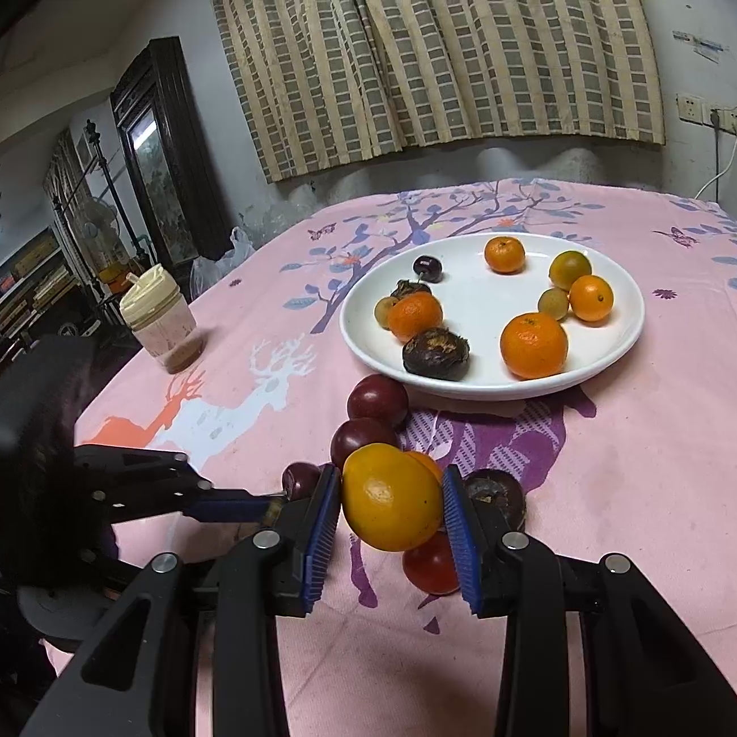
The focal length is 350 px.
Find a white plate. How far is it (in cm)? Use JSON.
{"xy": [479, 300], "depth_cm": 31.0}
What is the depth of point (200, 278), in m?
1.16
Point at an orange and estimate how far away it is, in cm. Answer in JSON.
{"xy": [533, 339], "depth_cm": 19.9}
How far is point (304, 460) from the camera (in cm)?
22.8
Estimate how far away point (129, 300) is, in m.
0.32
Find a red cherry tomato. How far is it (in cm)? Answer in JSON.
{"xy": [429, 569], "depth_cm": 13.4}
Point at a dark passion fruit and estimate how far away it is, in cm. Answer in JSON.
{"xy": [435, 354], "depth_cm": 22.1}
